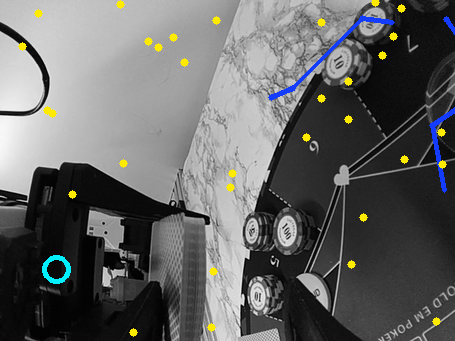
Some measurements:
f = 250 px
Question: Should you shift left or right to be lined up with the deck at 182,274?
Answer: left

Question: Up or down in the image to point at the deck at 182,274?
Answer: up

